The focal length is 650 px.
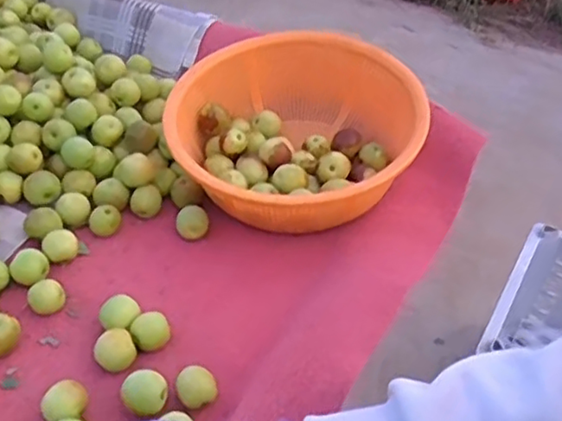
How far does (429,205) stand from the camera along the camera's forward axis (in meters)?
0.662

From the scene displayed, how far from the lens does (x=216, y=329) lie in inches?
22.44

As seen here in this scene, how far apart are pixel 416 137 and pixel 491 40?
1.289 metres

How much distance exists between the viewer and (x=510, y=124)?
145.3 cm

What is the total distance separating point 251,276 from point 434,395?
0.982 feet

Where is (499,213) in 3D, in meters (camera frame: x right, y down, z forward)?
(0.441, 0.005, 1.308)

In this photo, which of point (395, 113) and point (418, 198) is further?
point (395, 113)

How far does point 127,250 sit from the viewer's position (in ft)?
2.072

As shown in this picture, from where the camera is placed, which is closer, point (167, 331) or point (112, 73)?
point (167, 331)

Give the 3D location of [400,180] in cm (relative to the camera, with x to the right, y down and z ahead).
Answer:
(12.6, -3.2, 68.0)

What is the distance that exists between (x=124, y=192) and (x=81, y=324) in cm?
15.2

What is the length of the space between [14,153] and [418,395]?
0.482 m

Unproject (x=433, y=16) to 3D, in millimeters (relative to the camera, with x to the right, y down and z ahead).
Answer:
(424, -538, 1793)

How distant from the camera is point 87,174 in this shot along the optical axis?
667 millimetres

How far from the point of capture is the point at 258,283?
1.999 feet

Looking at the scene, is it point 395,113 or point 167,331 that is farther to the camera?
point 395,113

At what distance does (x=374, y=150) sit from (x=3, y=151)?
1.246 feet

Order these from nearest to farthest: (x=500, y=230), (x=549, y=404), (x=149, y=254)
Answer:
(x=549, y=404)
(x=149, y=254)
(x=500, y=230)

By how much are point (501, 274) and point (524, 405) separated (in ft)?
3.001

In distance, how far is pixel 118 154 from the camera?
705mm

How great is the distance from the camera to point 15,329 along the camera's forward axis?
1.762 feet

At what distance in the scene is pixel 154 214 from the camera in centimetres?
65.9

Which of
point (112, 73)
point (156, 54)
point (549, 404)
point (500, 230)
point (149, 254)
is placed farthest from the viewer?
point (500, 230)
